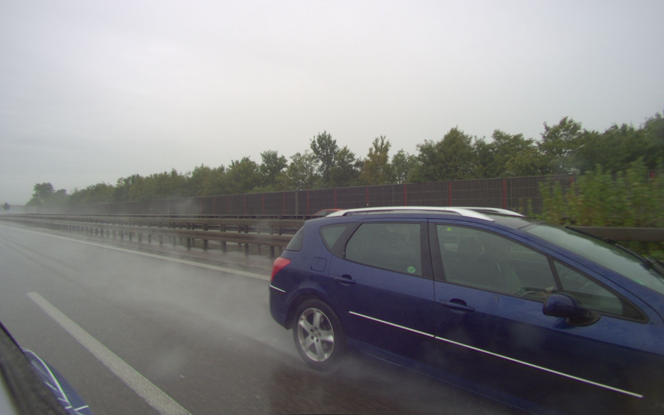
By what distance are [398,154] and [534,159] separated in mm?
13718

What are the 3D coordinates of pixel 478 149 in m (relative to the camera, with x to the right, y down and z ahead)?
(13.19, -4.84, 30.00)

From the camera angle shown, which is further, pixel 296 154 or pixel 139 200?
pixel 139 200

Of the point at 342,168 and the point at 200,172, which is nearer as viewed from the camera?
the point at 342,168

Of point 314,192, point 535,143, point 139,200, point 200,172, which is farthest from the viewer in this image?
point 139,200

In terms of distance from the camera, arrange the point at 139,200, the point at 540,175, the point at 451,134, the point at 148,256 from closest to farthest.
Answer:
the point at 148,256, the point at 540,175, the point at 451,134, the point at 139,200

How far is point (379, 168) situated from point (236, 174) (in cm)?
2360

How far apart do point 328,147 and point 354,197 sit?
35.1ft

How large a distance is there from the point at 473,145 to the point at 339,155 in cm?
1456

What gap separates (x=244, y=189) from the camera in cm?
5029

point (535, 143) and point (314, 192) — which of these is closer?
point (535, 143)

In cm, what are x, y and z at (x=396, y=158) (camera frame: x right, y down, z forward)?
(721, -485, 3591)

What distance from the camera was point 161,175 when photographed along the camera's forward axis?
228 feet

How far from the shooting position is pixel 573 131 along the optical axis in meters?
25.5

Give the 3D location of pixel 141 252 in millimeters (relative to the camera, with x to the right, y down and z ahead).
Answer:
(-6627, 1627, 12344)

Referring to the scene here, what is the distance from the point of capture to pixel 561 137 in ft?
85.2

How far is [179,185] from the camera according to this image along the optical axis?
199 ft

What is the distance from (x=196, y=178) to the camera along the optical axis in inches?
2381

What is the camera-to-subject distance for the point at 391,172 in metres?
35.5

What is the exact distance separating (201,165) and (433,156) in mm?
47008

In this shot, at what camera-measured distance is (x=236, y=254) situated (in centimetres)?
1148

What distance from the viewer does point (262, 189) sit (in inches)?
1804

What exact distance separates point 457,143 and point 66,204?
27.0m
